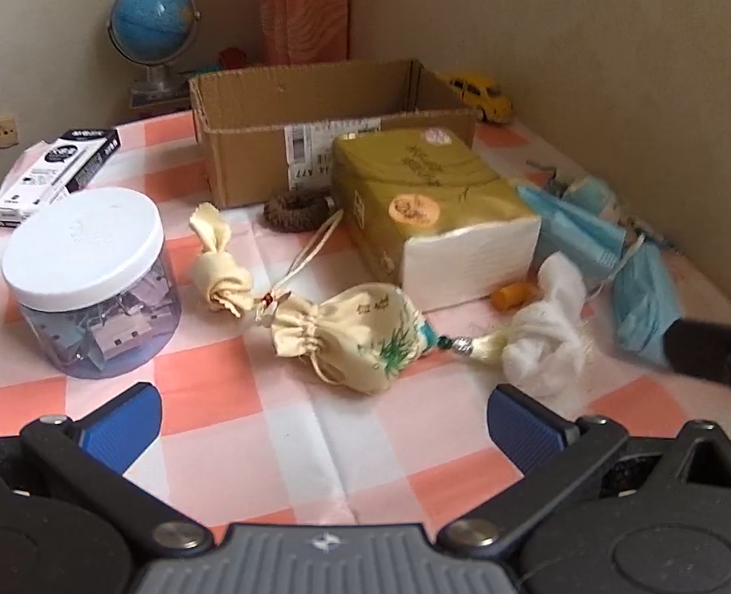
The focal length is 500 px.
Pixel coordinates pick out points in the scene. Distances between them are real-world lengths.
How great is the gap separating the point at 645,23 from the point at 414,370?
0.364m

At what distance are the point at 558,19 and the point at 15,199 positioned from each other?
0.562m

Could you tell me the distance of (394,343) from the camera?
0.259 meters

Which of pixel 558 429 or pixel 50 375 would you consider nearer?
pixel 558 429

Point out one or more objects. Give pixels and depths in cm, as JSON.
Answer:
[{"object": "open cardboard box", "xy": [322, 133], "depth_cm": 35.9}, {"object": "brown scrunchie", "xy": [294, 211], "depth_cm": 36.3}, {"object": "tissue pack", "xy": [431, 208], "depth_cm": 28.9}, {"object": "knotted cream cloth", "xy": [217, 265], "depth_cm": 28.7}, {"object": "cream drawstring pouch", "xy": [358, 338], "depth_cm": 26.6}, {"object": "black-and-white box", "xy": [63, 171], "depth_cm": 39.3}]

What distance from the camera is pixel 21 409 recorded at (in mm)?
237

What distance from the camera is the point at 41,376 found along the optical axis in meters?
0.256

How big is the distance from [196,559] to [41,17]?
1385 millimetres

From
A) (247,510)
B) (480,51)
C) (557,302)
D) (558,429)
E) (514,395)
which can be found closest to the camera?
(558,429)

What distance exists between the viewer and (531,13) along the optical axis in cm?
47.0

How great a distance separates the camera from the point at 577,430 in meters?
0.099

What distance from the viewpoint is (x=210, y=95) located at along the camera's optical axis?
0.433 m

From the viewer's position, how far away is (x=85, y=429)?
0.316ft

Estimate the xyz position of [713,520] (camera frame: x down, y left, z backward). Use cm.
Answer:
(3.4, -5.3, -5.6)

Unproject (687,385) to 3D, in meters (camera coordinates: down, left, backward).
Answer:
(0.059, -0.208, -0.269)

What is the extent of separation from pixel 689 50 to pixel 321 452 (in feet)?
1.347

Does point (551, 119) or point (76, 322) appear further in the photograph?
point (551, 119)

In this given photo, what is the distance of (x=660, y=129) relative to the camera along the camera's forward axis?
37.1 cm
